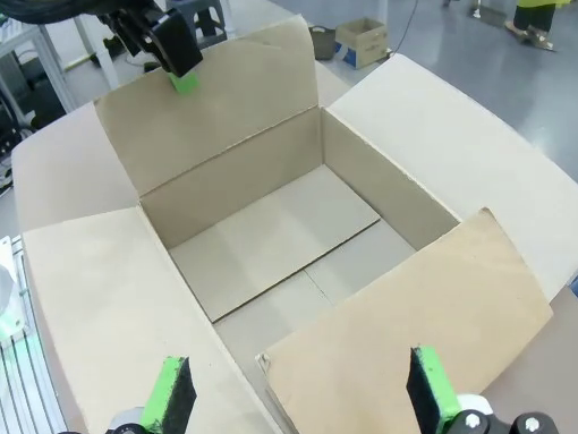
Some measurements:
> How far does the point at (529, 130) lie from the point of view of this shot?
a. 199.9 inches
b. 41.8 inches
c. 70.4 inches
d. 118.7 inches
c.
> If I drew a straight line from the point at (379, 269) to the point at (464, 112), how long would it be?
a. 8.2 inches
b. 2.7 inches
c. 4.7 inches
a.
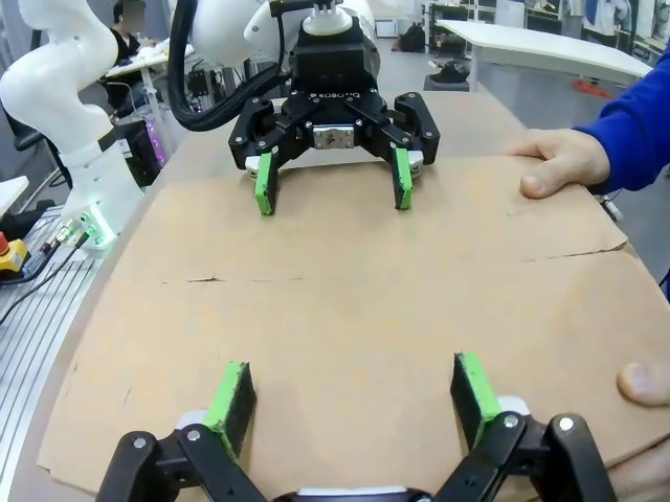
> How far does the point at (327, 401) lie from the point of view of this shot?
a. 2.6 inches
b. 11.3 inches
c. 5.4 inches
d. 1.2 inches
c.
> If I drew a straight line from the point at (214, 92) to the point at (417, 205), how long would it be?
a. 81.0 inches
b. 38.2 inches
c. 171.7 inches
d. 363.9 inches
a.
